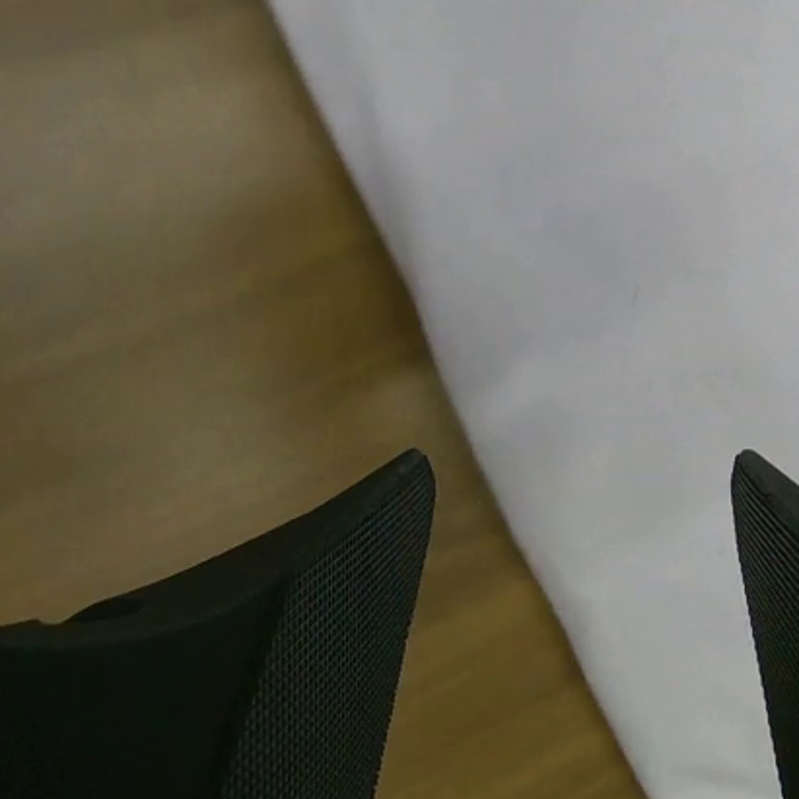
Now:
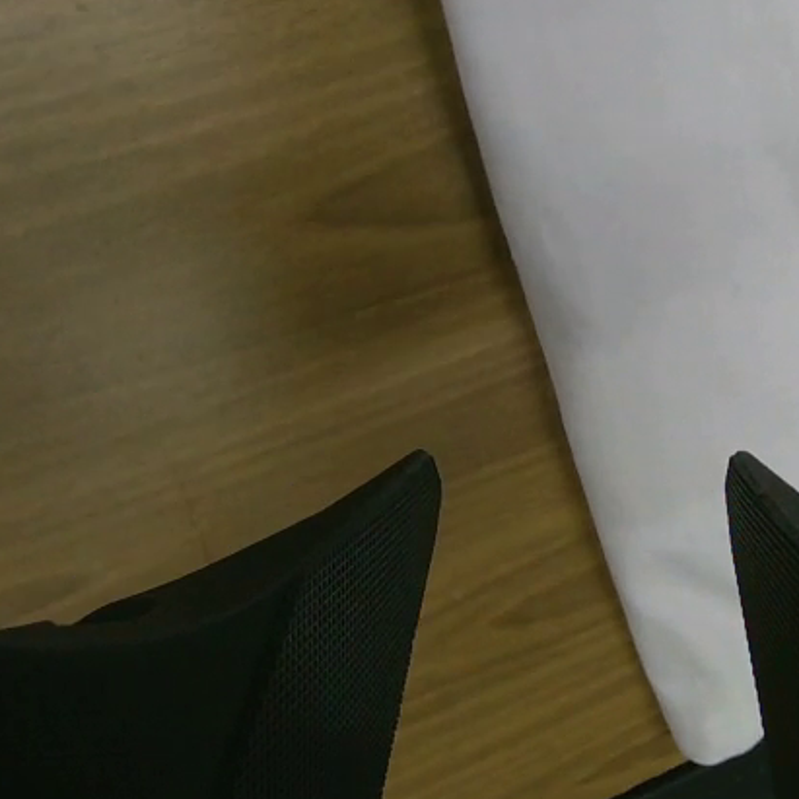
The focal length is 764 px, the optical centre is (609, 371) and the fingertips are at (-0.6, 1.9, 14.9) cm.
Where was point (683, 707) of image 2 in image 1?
out of view
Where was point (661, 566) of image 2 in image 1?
[685, 776]
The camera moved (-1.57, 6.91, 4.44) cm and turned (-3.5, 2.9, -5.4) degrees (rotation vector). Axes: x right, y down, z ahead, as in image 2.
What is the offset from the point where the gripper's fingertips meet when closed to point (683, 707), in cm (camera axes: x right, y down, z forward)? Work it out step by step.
In image 1: out of view, so can't triangulate
Depth ≈ 26.6 cm
Right of the camera = (x − centre x) × depth ÷ focal length = (683 − 609) × 26.6 ÷ 764 = 2.6 cm
Down from the camera = (y − centre y) × depth ÷ focal length = (707 − 371) × 26.6 ÷ 764 = 11.7 cm
Offset = (right, down, depth) − fingertips = (2.6, 11.7, 26.6) − (-0.6, 1.9, 14.9) = (3.2, 9.8, 11.7) cm
Would the fingertips close on that exact spot? no
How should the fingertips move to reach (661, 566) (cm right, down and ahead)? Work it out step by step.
In image 1: (685, 776)
Lens distortion: small
With the camera's turn undone = (685, 776) rotated by (3.5, -2.9, 5.4) degrees = (609, 720)
Disparity in y = 720 − 566 = 154 px
Pixels from centre = 720 − 371 = 349 px
Depth = (focal length × move down − pixels from centre × move ahead) ÷ disparity = (764 × 6.91 − 349 × 4.44) ÷ 154 = (5279.24 − 1549.56) ÷ 154 = 3729.68 ÷ 154 = 24.2 cm
Right of the camera = (x − centre x) × depth ÷ focal length = (661 − 609) × 24.2 ÷ 764 = 1.6 cm
Down from the camera = (y − centre y) × depth ÷ focal length = (566 − 371) × 24.2 ÷ 764 = 6.2 cm
Offset = (right, down, depth) − fingertips = (1.6, 6.2, 24.2) − (-0.6, 1.9, 14.9) = (2.2, 4.3, 9.3) cm
Would the fingertips close on that exact spot? no
